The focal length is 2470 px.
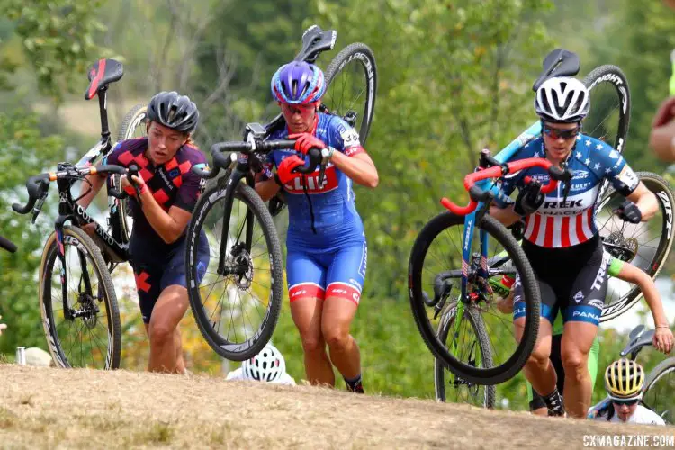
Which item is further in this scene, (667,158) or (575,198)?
(575,198)

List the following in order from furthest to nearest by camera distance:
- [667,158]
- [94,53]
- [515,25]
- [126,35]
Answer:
[126,35] > [515,25] > [94,53] > [667,158]

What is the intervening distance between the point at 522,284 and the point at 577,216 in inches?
57.0

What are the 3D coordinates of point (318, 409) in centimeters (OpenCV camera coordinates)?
(-12, 114, 1523)

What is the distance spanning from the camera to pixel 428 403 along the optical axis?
647 inches

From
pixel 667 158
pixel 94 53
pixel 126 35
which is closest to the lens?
pixel 667 158

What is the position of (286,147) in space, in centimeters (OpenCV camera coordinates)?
(-35, -53, 1687)

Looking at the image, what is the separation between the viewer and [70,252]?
1966 centimetres

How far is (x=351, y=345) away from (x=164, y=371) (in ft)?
6.45

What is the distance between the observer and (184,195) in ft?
61.2

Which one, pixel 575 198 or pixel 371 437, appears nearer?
pixel 371 437

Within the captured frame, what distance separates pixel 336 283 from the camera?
17750mm

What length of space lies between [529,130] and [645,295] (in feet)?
4.94

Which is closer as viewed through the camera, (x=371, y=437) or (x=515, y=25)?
(x=371, y=437)

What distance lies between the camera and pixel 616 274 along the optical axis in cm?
1820

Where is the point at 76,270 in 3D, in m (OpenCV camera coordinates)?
(-2.26, 0.39, 21.39)

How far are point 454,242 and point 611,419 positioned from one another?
4.44m

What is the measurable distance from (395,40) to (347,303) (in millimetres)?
33537

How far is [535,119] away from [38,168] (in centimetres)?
1503

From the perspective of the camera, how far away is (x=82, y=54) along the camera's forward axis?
36.7m

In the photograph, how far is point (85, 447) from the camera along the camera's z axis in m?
13.5

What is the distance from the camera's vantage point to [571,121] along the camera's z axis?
17062 mm

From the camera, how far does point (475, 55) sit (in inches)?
1913
